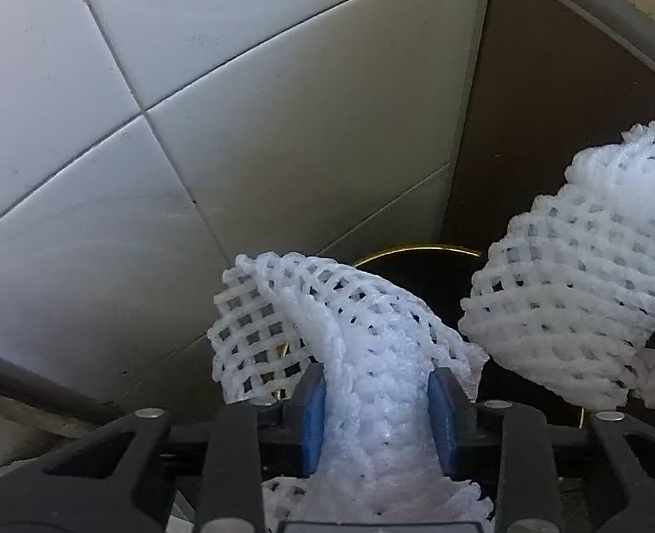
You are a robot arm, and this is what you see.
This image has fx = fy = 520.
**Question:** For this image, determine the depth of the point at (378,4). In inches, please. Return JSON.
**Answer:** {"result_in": 10.6}

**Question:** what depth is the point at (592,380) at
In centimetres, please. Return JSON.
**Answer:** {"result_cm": 15.6}

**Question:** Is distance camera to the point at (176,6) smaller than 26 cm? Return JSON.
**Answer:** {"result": true}

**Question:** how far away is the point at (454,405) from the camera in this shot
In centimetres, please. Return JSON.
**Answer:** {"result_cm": 11.1}

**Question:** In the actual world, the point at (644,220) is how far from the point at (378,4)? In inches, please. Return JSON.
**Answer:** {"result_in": 7.8}

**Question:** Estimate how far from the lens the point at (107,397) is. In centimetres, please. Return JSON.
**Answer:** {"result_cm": 41.1}

